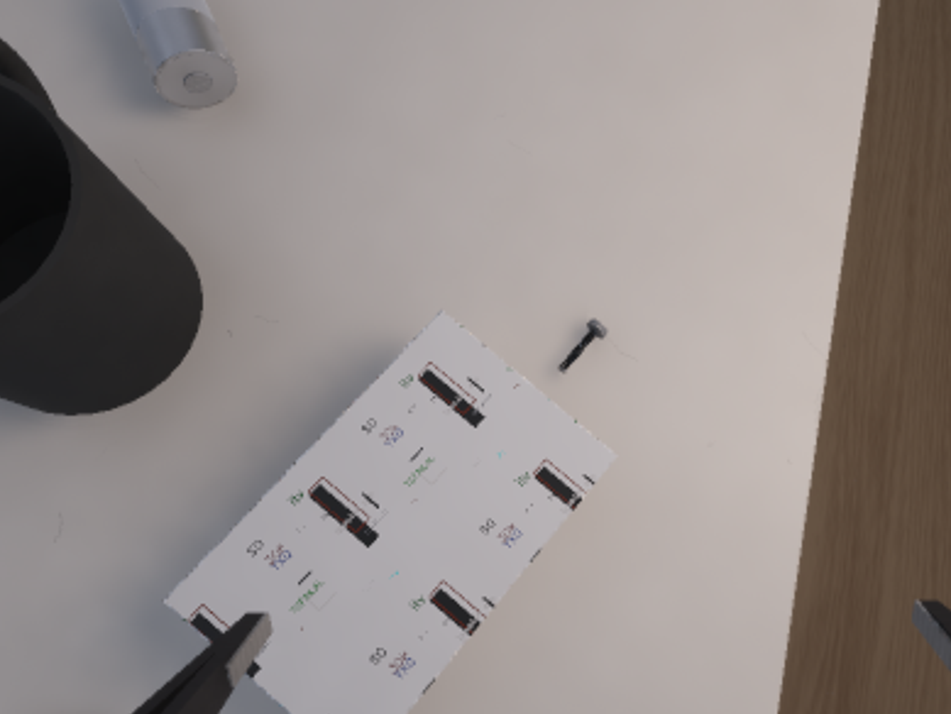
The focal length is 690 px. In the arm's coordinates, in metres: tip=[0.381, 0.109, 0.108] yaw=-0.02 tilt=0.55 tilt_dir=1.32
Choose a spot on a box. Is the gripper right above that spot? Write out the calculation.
Box: at (394, 536)
Where the gripper would land: (532, 587)
Offset right in the picture ≈ -0.049 m
Offset up in the picture ≈ 0.020 m
Picture right, in the arm's axes = (cos(yaw), sin(yaw)) = (cos(-0.02), sin(-0.02)) = (1.000, -0.020)
Picture up, in the arm's axes = (-sin(yaw), cos(yaw)) = (0.020, 1.000)
Move = offset right · picture right + offset up · picture up = -0.049 · (1.000, -0.020) + 0.020 · (0.020, 1.000) = (-0.049, 0.021) m
Target = tip + move = (0.381, 0.109) + (-0.049, 0.021) = (0.332, 0.130) m
Length of the move = √((-0.049)² + 0.021²) = 0.053 m
Lined up (within 0.02 m)? 0.053 ≥ 0.02, so no
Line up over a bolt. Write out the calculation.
Bolt: at (583, 343)
Where the gripper would land: (532, 587)
Offset right in the picture ≈ 0.023 m
Offset up in the picture ≈ 0.102 m
Picture right, in the arm's axes = (cos(yaw), sin(yaw)) = (cos(-0.02), sin(-0.02)) = (1.000, -0.020)
Picture up, in the arm's axes = (-sin(yaw), cos(yaw)) = (0.020, 1.000)
Move = offset right · picture right + offset up · picture up = 0.023 · (1.000, -0.020) + 0.102 · (0.020, 1.000) = (0.025, 0.102) m
Target = tip + move = (0.381, 0.109) + (0.025, 0.102) = (0.406, 0.211) m
Length of the move = √(0.025² + 0.102²) = 0.105 m
Already lined up (within 0.02 m)? 0.105 ≥ 0.02, so no
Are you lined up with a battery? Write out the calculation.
Battery: at (169, 20)
Where the gripper would land: (532, 587)
Offset right in the picture ≈ -0.147 m
Offset up in the picture ≈ 0.229 m
Picture right, in the arm's axes = (cos(yaw), sin(yaw)) = (cos(-0.02), sin(-0.02)) = (1.000, -0.020)
Picture up, in the arm's axes = (-sin(yaw), cos(yaw)) = (0.020, 1.000)
Move = offset right · picture right + offset up · picture up = -0.147 · (1.000, -0.020) + 0.229 · (0.020, 1.000) = (-0.142, 0.232) m
Target = tip + move = (0.381, 0.109) + (-0.142, 0.232) = (0.239, 0.341) m
Length of the move = √((-0.142)² + 0.232²) = 0.272 m
Lined up (within 0.02 m)? 0.272 ≥ 0.02, so no
